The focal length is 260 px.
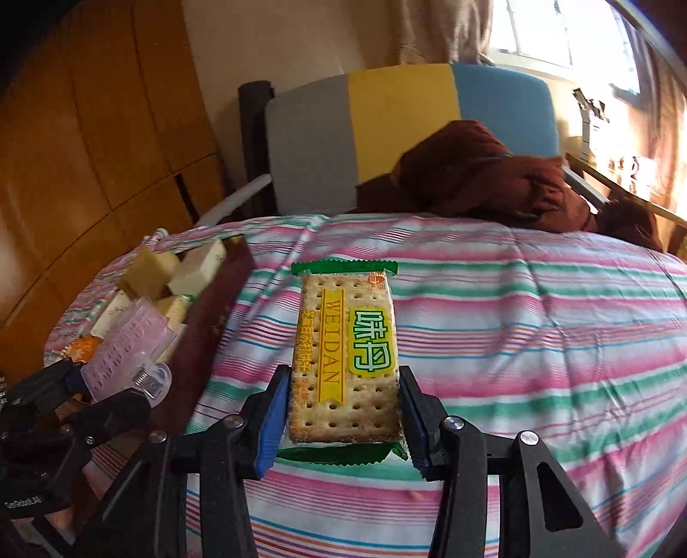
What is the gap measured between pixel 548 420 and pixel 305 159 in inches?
40.71

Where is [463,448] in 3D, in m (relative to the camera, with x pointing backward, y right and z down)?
(-0.062, 0.035, 0.042)

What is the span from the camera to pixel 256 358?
0.230 meters

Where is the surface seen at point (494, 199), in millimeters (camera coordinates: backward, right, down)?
(-306, 213, -143)

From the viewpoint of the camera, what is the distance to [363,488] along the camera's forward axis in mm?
135

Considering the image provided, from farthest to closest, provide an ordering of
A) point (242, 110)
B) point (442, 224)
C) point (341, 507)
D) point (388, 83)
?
point (242, 110), point (388, 83), point (442, 224), point (341, 507)

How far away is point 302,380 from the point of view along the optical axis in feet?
0.343

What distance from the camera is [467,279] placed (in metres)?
0.270

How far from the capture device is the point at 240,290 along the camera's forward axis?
0.306 meters

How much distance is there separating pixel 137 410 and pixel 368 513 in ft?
0.461

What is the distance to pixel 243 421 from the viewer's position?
7.4cm

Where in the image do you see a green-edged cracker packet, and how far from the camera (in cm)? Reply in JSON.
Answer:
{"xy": [345, 356], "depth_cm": 11.0}

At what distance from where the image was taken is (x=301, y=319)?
0.123 metres

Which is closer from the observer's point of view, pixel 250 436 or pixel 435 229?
pixel 250 436

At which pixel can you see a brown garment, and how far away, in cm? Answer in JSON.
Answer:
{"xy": [476, 180], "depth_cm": 30.0}

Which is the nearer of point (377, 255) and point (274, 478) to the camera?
point (274, 478)

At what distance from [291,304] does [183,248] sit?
1.311ft

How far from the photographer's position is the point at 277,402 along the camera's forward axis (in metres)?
0.090

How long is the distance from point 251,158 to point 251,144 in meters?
0.069
